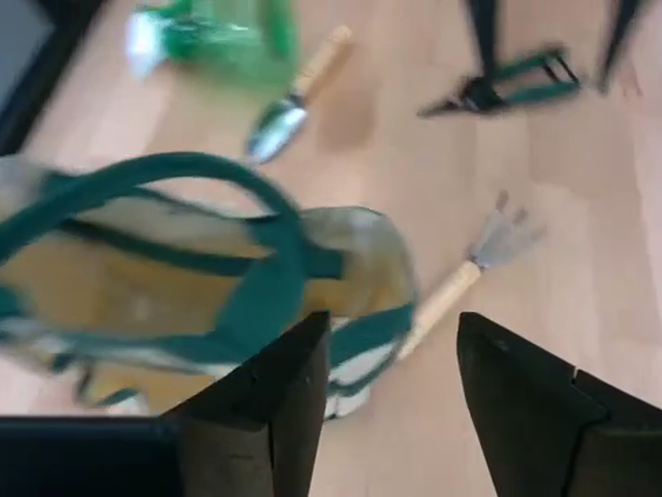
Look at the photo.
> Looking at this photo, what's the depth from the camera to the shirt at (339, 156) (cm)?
I'd need a view that shows the shirt, and this one doesn't.
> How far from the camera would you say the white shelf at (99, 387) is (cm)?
No white shelf in view, so I can't say.
